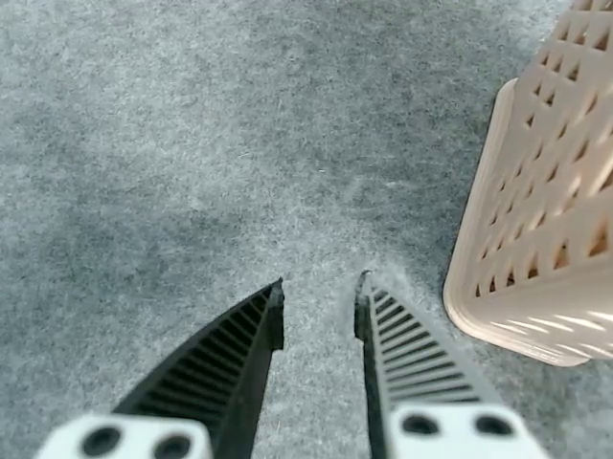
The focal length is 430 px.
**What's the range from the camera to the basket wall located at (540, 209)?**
roughly 13.6 cm

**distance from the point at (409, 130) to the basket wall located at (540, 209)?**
roughly 10.3 cm

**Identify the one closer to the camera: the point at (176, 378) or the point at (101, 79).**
the point at (176, 378)

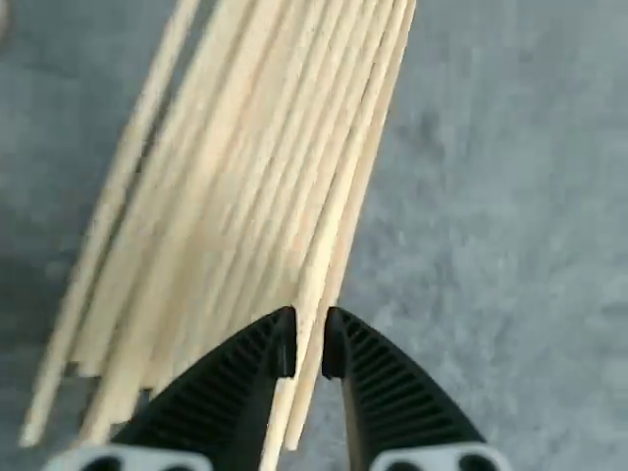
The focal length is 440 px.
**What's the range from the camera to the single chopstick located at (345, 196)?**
roughly 16.0 cm

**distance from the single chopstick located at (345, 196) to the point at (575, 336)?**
roughly 9.7 cm

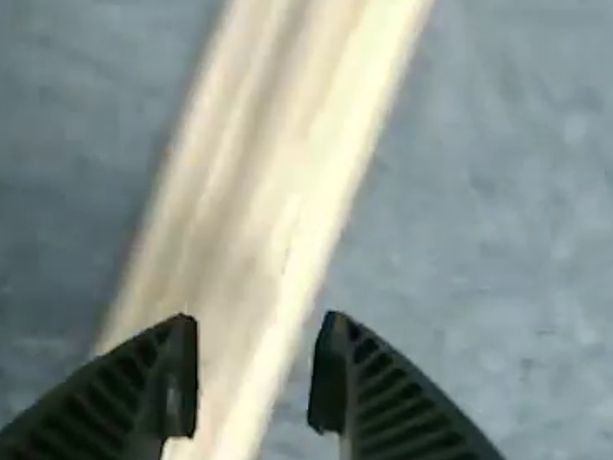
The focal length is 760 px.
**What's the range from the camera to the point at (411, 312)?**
roughly 16.3 cm

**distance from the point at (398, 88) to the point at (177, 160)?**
roughly 5.2 cm

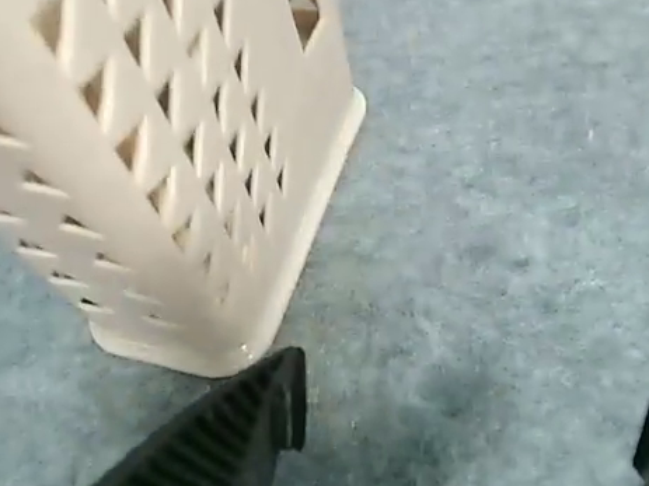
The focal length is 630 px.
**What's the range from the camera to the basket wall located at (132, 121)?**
roughly 13.4 cm

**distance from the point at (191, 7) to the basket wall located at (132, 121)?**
roughly 3.4 cm

